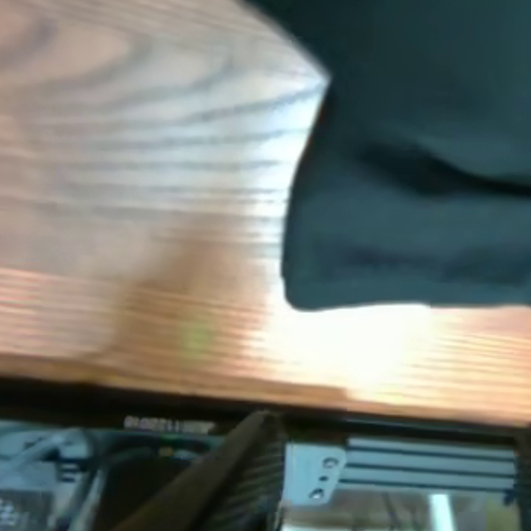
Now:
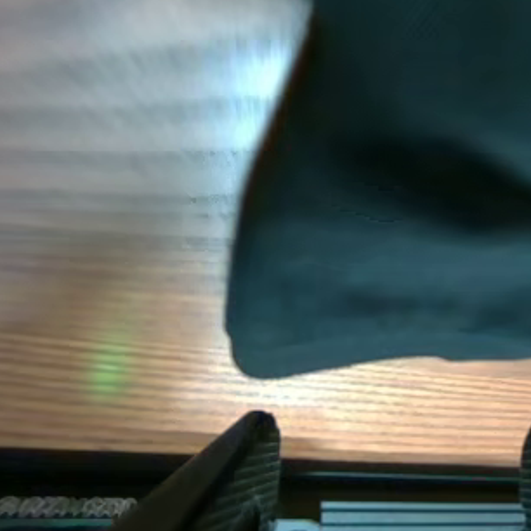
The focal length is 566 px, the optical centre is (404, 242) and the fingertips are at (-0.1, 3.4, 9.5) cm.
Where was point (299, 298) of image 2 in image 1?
[326, 251]
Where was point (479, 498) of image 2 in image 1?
[476, 445]
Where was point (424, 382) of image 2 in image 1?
[419, 335]
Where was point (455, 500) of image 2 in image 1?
[456, 445]
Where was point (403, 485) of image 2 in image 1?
[413, 433]
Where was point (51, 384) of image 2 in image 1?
[164, 331]
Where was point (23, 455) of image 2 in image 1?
[140, 394]
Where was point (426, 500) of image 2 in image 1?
[432, 443]
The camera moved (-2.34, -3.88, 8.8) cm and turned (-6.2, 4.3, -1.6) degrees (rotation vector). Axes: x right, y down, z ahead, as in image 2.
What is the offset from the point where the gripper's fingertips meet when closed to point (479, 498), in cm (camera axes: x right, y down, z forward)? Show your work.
Same point in image 1: (476, 445)
Lens distortion: small
Corrected for the turn = (476, 445) rotated by (6.2, -4.3, 1.6) degrees = (427, 378)
Parallax in y = 378 - 498 = -120 px
Pixels from centre = 378 - 242 = 136 px
Depth = (focal length · move down - pixels from centre · move ahead) / parallax = (566 · (-3.88) - 136 · 8.8) / (-120) = (-2196.08 - 1196.8) / (-120) = -3392.88 / (-120) = 28.3 cm
Right of the camera = (x - centre x) · depth / focal length = (479 - 404) · 28.3 / 566 = 3.8 cm
Down from the camera = (y - centre y) · depth / focal length = (498 - 242) · 28.3 / 566 = 12.8 cm
From the fingertips = (right, down, depth) - fingertips = (3.8, 12.8, 28.3) - (-0.1, 3.4, 9.5) = (3.9, 9.4, 18.8) cm
Is that point where the fingertips would close? no
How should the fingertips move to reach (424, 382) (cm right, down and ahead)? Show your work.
Same point in image 1: (419, 335)
Lens distortion: small
Corrected for the turn = (419, 335) rotated by (6.2, -4.3, 1.6) degrees = (375, 273)
Parallax in y = 273 - 382 = -109 px
Pixels from centre = 273 - 242 = 31 px
Depth = (focal length · move down - pixels from centre · move ahead) / parallax = (566 · (-3.88) - 31 · 8.8) / (-109) = (-2196.08 - 272.8) / (-109) = -2468.88 / (-109) = 22.7 cm
Right of the camera = (x - centre x) · depth / focal length = (424 - 404) · 22.7 / 566 = 0.8 cm
Down from the camera = (y - centre y) · depth / focal length = (382 - 242) · 22.7 / 566 = 5.6 cm
From the fingertips = (right, down, depth) - fingertips = (0.8, 5.6, 22.7) - (-0.1, 3.4, 9.5) = (0.9, 2.2, 13.2) cm
Is that point where the fingertips would close? no
